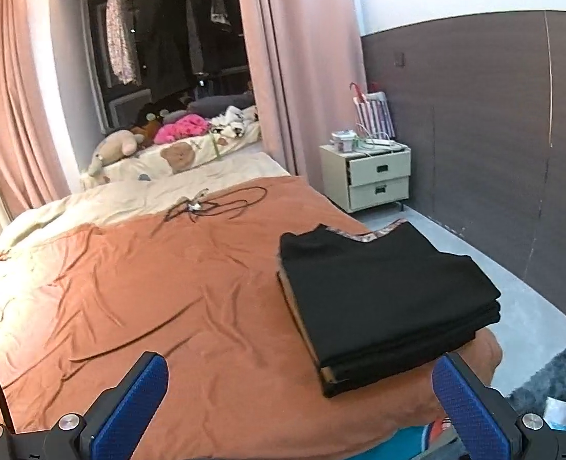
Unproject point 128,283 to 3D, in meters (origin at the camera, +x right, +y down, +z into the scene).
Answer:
(-0.313, 0.100, 0.600)

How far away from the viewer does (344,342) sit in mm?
296

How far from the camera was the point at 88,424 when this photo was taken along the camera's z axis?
2.45 inches

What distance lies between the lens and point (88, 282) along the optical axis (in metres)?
0.63

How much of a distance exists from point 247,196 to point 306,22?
0.74m

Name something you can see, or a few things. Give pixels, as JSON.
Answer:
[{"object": "cream nightstand", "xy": [369, 174]}]

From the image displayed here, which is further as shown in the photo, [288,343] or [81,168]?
[81,168]

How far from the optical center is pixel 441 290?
1.111ft

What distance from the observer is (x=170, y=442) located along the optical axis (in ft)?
0.94

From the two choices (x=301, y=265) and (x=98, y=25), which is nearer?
(x=301, y=265)

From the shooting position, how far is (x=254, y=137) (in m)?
1.37

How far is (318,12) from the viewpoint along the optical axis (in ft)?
3.46

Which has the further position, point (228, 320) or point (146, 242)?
point (146, 242)

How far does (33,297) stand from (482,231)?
1581mm

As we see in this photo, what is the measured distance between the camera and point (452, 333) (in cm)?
29.3

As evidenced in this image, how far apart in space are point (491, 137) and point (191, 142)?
1.22 metres

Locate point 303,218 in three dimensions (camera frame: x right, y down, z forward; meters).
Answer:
(0.045, -0.026, 0.722)

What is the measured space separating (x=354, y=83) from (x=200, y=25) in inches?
31.17
